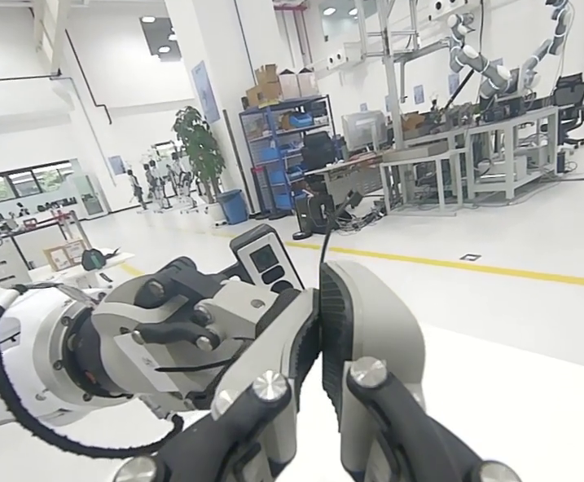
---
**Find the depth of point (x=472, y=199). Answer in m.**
About 3.90 meters.

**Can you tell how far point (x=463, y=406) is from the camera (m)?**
About 0.47 meters.

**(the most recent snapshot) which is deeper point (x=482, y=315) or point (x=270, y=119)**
Point (x=270, y=119).

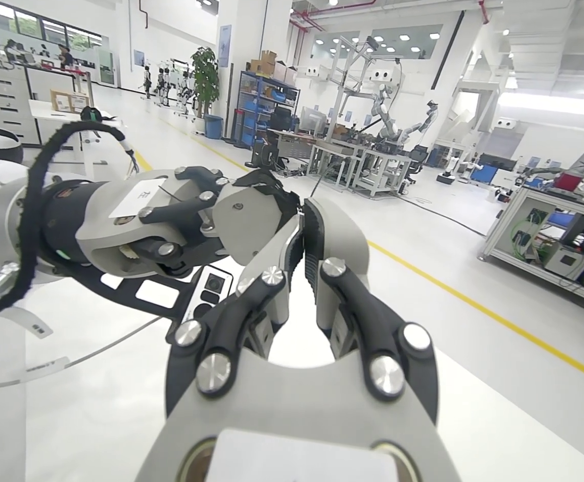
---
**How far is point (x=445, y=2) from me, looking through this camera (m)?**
About 4.13 meters.

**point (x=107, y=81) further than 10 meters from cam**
Nope.

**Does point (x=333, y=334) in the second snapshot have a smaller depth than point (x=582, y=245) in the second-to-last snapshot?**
Yep.

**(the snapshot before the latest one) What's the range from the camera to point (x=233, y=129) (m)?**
About 4.99 meters.

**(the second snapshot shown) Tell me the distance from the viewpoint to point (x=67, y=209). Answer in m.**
About 0.15 meters.

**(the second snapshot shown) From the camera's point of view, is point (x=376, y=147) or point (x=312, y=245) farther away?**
Point (x=376, y=147).

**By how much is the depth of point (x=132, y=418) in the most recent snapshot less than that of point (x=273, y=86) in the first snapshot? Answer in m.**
4.50 meters.

